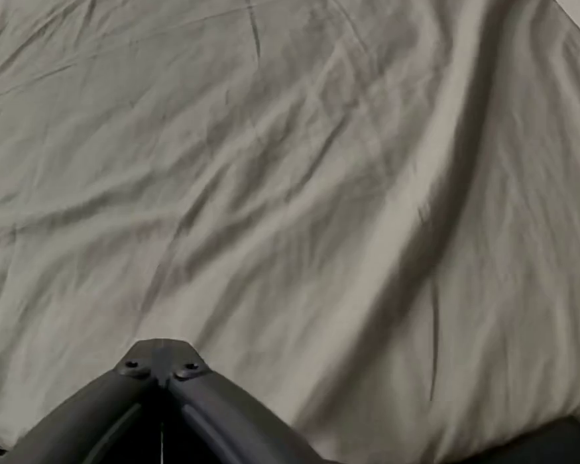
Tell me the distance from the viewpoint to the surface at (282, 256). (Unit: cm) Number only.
20.4
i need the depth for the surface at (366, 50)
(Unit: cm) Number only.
26.4
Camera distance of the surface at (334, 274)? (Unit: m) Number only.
0.198
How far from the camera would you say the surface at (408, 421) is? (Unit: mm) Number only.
162
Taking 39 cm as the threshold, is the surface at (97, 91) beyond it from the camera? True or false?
False.
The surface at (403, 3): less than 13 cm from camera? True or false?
False.
